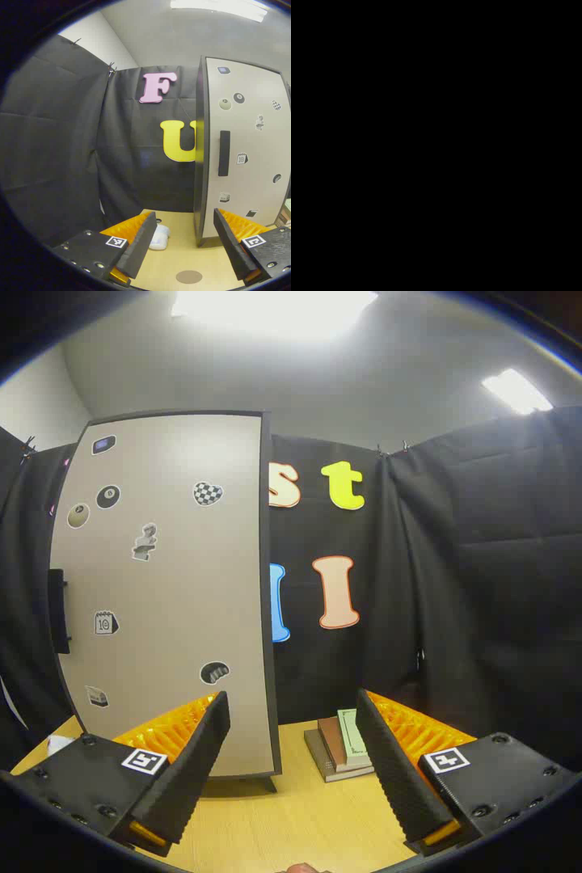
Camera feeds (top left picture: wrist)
which is nearer, the point at (x=144, y=169) or the tall cabinet at pixel (x=250, y=133)
Answer in JSON. Answer: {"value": "tall cabinet at pixel (x=250, y=133)"}
Tell me the distance from the camera to the black vertical handle at pixel (x=223, y=153). (Unit: millimetres) A rough figure will do. Answer in JSON. Answer: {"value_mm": 334}
what is distance of the point at (x=237, y=201) to the camera
(Unit: millimetres) A rough figure will do. Answer in JSON. Answer: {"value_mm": 333}
